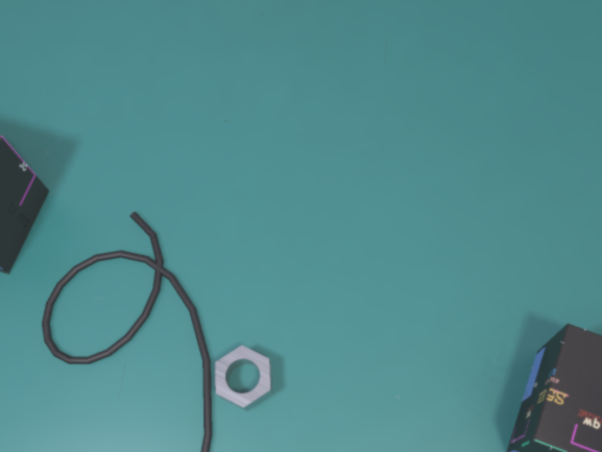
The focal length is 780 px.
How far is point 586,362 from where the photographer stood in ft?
1.302

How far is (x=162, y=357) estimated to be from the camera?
0.481 m

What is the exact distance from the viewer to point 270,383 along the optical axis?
18.05 inches

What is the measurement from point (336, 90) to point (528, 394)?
0.794 feet

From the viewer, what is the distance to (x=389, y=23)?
1.847ft

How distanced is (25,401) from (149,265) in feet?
0.363

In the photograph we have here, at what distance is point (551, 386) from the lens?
39.3cm

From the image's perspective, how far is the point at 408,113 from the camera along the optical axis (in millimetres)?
535

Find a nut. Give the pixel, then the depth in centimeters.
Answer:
(238,360), 46.3 centimeters

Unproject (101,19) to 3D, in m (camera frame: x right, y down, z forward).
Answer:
(-0.144, -0.150, 0.576)

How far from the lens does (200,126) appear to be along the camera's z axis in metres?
0.539

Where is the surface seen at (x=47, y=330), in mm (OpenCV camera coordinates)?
(-157, 65, 486)

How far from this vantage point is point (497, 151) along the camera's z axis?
0.521 metres
